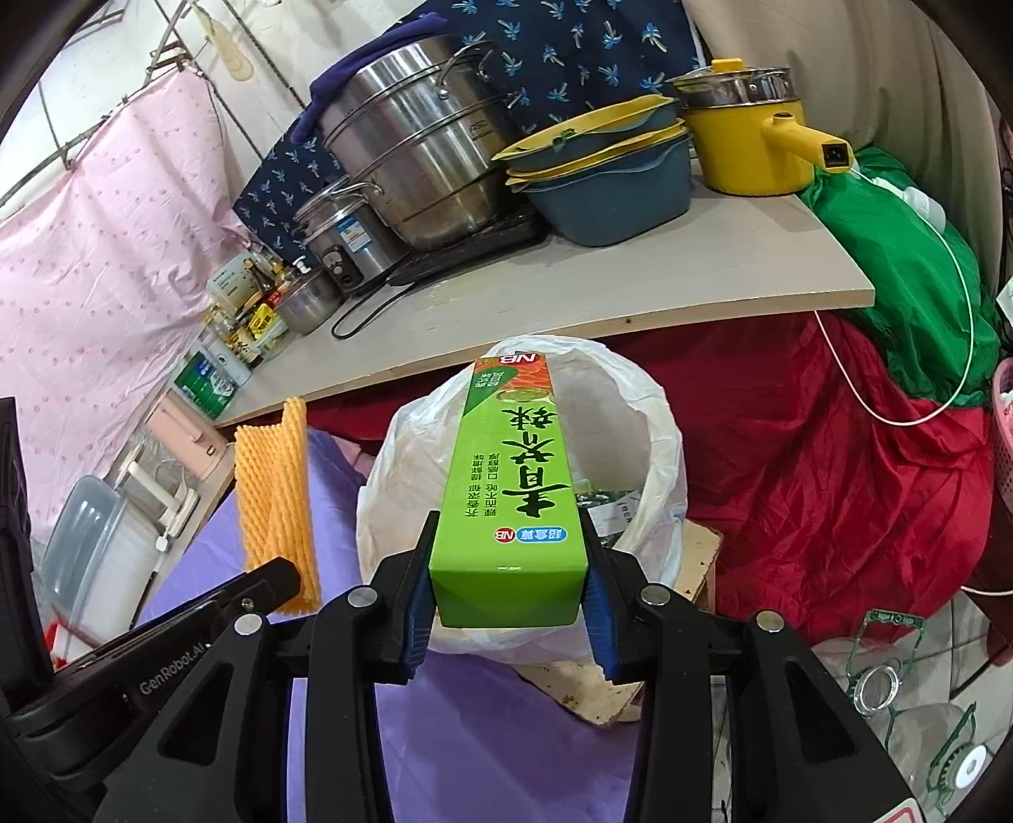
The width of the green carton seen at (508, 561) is 3.7 centimeters.
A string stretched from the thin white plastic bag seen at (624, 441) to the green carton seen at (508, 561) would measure 26.9 centimeters.
